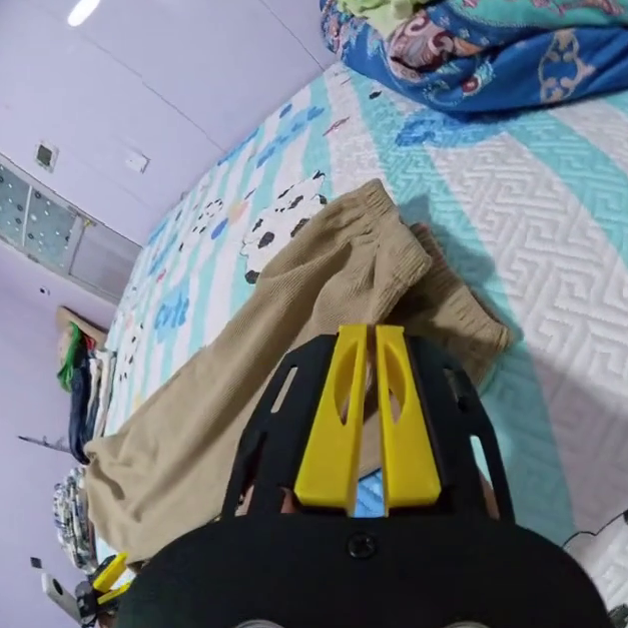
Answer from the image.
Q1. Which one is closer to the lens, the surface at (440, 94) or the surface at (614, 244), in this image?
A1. the surface at (614, 244)

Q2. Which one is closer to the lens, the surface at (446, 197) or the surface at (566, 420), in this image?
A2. the surface at (566, 420)

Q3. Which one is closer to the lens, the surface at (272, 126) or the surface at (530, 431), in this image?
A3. the surface at (530, 431)

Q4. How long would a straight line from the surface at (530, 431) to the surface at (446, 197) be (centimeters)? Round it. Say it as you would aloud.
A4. twenty-two centimetres

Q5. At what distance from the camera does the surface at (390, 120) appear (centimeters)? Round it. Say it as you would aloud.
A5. thirty-seven centimetres

